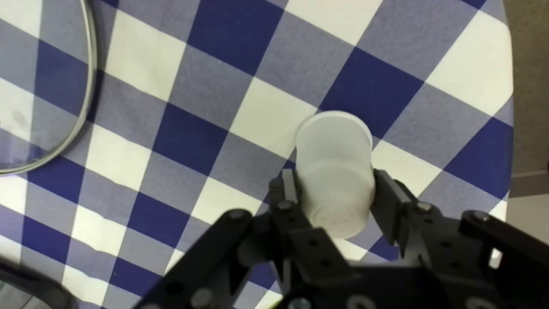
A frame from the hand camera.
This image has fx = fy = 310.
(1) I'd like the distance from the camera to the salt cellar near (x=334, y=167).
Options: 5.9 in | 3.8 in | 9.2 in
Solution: 5.9 in
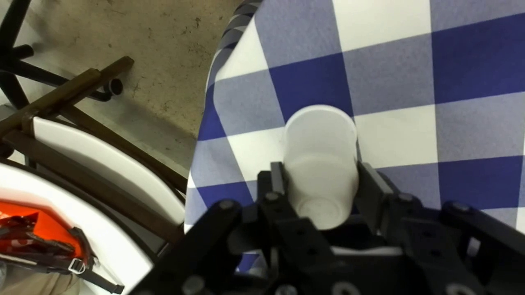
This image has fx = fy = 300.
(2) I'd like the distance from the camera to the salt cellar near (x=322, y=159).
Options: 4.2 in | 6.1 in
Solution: 6.1 in
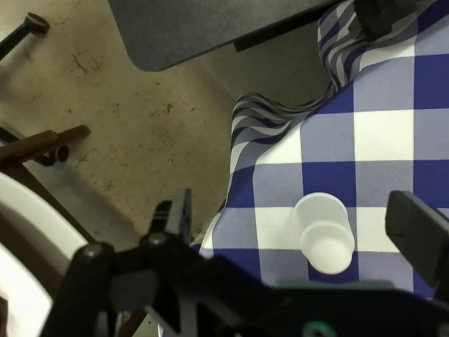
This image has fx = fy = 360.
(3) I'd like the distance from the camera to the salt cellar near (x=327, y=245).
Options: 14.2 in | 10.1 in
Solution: 10.1 in
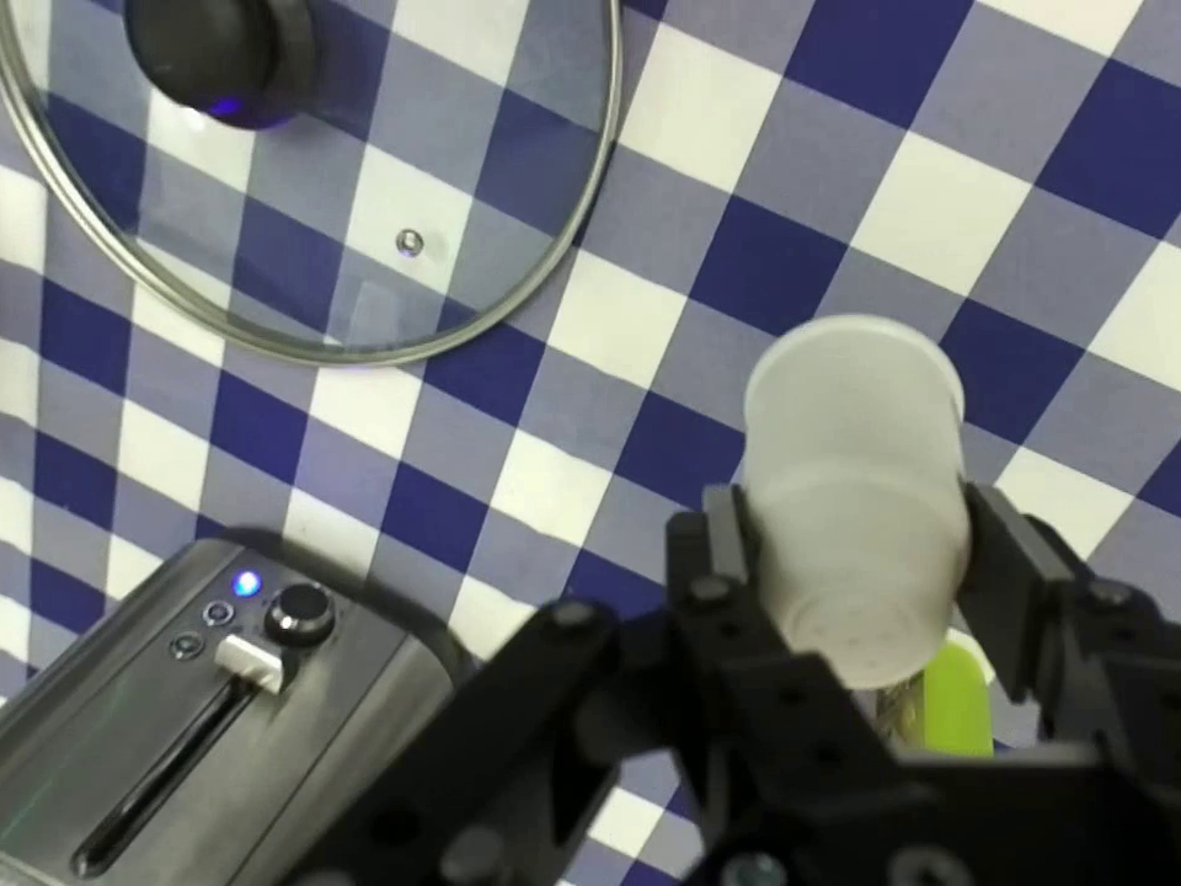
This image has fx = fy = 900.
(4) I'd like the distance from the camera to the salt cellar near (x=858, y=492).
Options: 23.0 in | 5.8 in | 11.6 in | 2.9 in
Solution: 5.8 in
